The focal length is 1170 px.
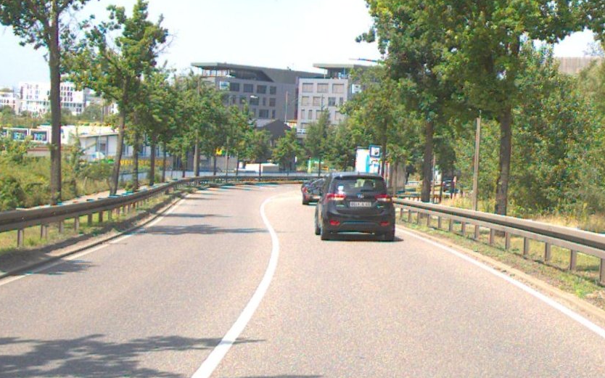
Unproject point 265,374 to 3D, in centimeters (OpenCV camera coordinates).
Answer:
(-28, 136, 913)

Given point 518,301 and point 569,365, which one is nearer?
point 569,365

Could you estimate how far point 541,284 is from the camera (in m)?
16.0

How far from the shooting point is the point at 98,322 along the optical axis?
41.0 ft

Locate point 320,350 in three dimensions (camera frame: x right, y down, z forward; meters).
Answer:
(0.17, 1.35, 10.37)

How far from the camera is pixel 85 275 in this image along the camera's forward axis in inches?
721

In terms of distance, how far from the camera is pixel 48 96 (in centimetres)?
2905

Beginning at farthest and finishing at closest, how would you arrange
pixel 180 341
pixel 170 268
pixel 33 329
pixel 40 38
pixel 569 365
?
pixel 40 38 → pixel 170 268 → pixel 33 329 → pixel 180 341 → pixel 569 365

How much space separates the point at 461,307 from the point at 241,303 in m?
2.63

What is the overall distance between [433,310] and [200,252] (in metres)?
11.0

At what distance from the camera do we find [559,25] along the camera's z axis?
1113 inches

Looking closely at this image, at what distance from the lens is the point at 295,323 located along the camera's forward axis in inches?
481

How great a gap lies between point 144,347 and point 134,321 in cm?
187

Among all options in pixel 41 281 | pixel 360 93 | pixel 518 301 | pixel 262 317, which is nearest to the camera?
pixel 262 317

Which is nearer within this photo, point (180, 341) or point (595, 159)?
point (180, 341)

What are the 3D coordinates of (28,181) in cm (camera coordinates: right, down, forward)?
(-979, -27, 4398)

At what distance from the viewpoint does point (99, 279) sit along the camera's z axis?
17.6 metres

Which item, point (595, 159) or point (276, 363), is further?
point (595, 159)

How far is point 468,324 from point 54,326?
416 cm

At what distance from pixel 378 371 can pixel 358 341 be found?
1.84 meters

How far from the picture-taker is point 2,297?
15.1 metres

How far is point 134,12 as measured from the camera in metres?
40.8

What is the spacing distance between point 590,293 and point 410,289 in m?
2.61
